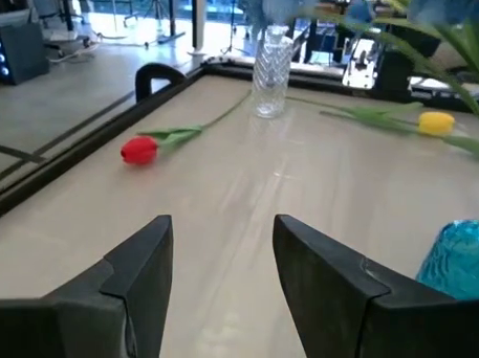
Estimate how far the blue vase at (x=462, y=270) sits to the left or right of the gripper tips.
A. right by 15.6 cm B. left by 15.6 cm
Answer: A
From the camera's perspective on the wrist, up or down to point at the blue vase at (x=462, y=270)?
A. up B. down
Answer: B
With 20 cm more along my pointing direction, would I still be short of the blue vase at (x=462, y=270)?
A. No B. Yes
Answer: A
